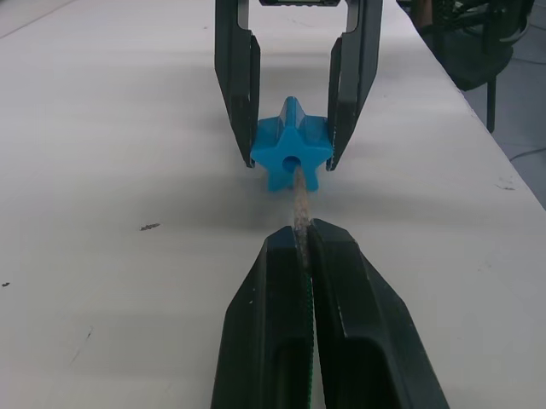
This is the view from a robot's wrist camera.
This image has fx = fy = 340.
Pixel 273,260 lies at roughly 7 centimeters from the camera.
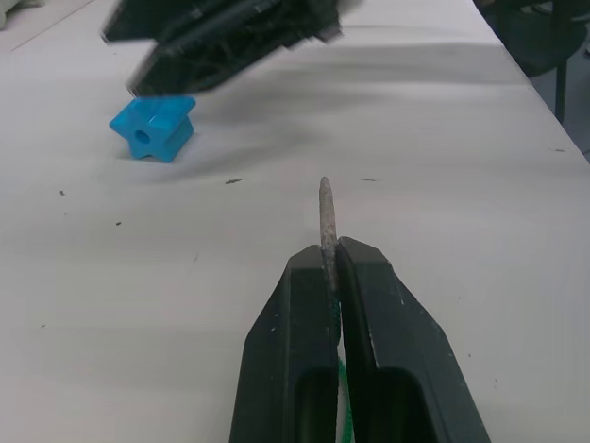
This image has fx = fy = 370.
Pixel 575,174 lies at roughly 16 centimeters from the camera.
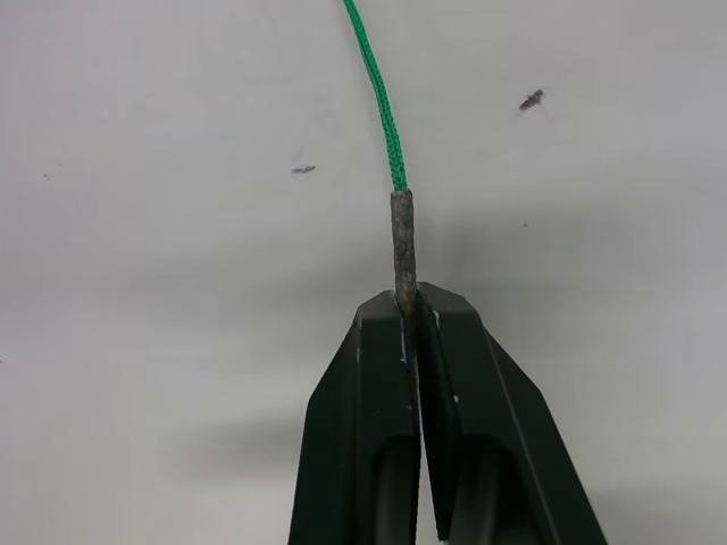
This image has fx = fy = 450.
Pixel 210,424 lies at roughly 10 centimeters from the camera.
